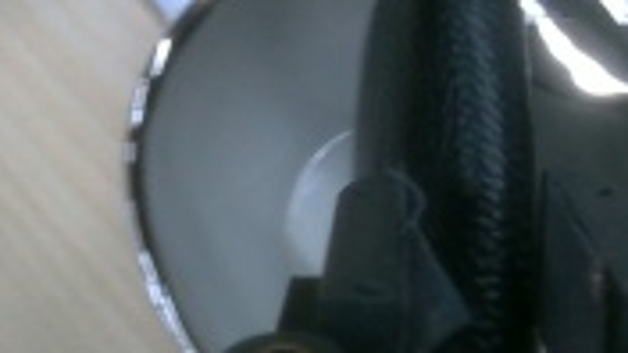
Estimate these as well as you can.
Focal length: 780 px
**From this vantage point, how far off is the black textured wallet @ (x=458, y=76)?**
10.6 cm

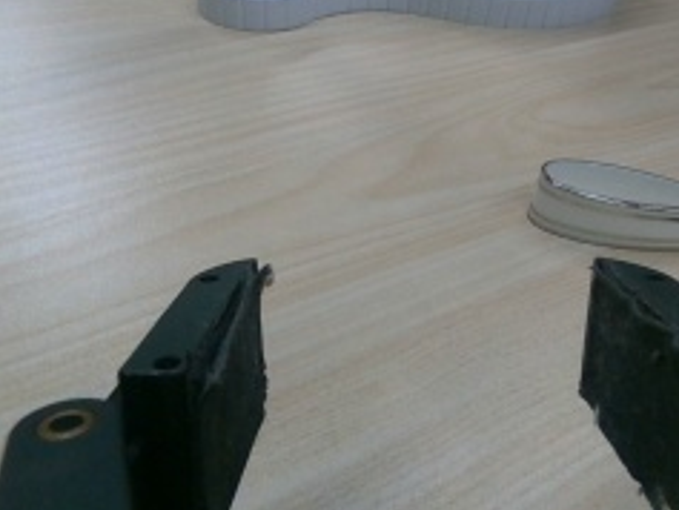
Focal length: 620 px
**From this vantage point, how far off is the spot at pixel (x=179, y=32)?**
28.2 cm

